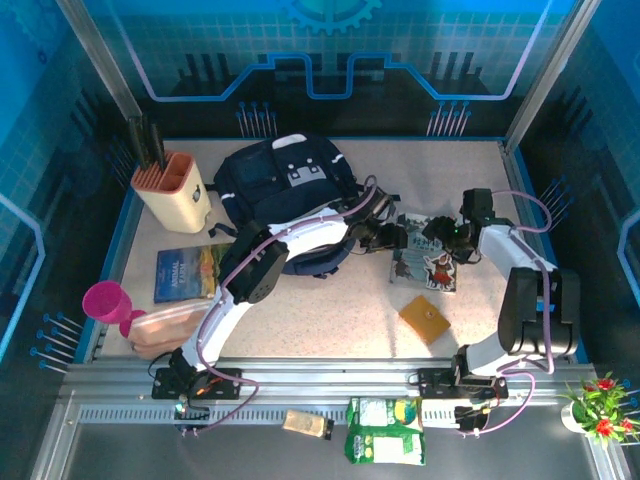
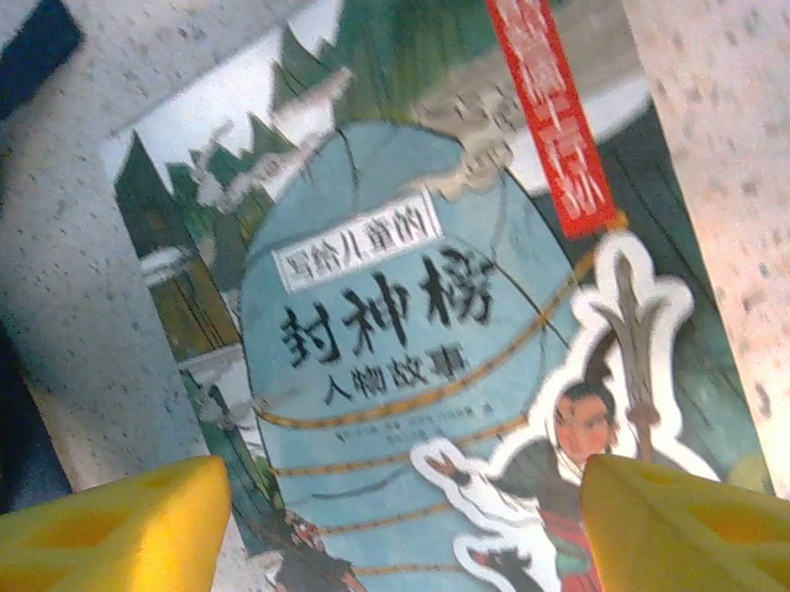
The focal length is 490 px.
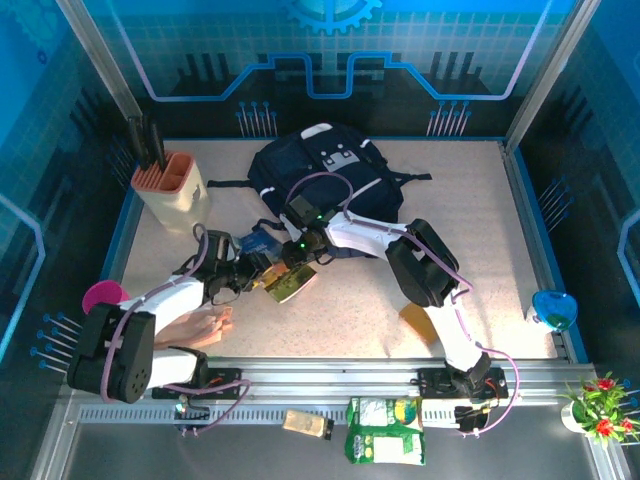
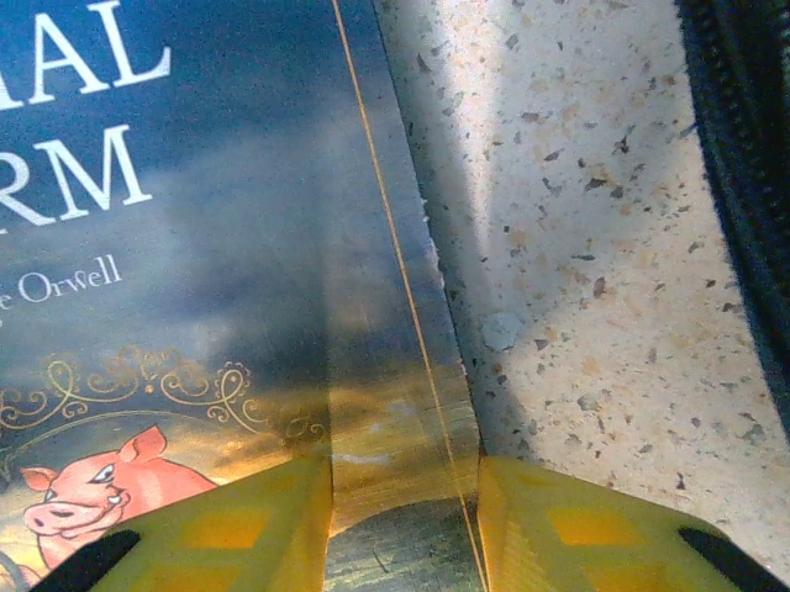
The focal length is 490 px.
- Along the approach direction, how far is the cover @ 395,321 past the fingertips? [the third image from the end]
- approximately 2.4 inches
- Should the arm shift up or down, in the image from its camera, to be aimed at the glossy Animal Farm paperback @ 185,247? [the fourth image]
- up
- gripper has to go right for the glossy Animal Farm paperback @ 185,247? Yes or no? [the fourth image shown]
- no
